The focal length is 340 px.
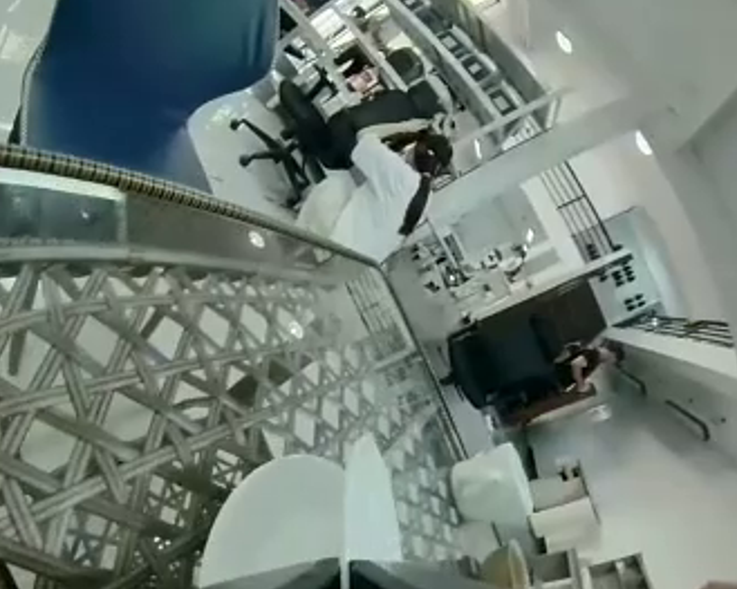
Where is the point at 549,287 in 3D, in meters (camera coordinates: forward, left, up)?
(4.244, -2.336, 0.172)

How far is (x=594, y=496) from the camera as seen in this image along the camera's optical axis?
3354 millimetres

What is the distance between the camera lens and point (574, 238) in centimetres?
769.5

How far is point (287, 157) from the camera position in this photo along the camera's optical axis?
2150mm

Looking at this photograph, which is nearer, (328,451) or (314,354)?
(328,451)

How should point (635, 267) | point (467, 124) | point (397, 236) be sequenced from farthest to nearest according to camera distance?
point (635, 267)
point (467, 124)
point (397, 236)

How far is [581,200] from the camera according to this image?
7583 millimetres

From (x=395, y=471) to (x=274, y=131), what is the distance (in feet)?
9.55

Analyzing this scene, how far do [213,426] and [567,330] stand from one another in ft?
25.14

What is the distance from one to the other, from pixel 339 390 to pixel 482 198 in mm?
2816

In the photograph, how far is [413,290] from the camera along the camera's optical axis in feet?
10.31

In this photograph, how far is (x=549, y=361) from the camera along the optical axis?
2.44 meters

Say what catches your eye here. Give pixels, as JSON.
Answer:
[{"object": "round white plate", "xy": [278, 518]}]

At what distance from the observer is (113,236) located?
18.1cm

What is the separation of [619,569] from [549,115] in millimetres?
3887

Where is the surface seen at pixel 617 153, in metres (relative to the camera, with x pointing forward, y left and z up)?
(7.150, -5.676, 3.556)

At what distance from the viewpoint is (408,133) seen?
71.43 inches

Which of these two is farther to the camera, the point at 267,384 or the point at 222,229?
the point at 222,229
